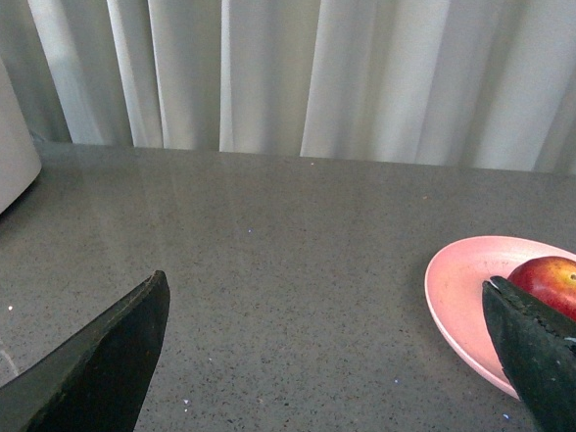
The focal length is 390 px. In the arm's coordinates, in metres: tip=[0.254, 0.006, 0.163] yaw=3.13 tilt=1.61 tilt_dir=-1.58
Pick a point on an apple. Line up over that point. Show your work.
Apple: at (559, 282)
Where the gripper would land: below the image
Offset right in the image ≈ 0.238 m
Offset up in the image ≈ 0.191 m
Image right, in the arm's axes = (cos(yaw), sin(yaw)) = (cos(3.13), sin(3.13)) = (-1.000, 0.012)
Image up, in the arm's axes = (-sin(yaw), cos(yaw)) = (-0.012, -1.000)
Move = offset right * image right + offset up * image up = 0.238 * (-1.000, 0.012) + 0.191 * (-0.012, -1.000) = (-0.240, -0.188) m
New position = tip + move = (0.254, 0.006) + (-0.240, -0.188) = (0.014, -0.182) m
Length of the move = sqrt((-0.240)^2 + (-0.188)^2) = 0.305 m
Already lined up (within 0.02 m)? 0.305 >= 0.02, so no
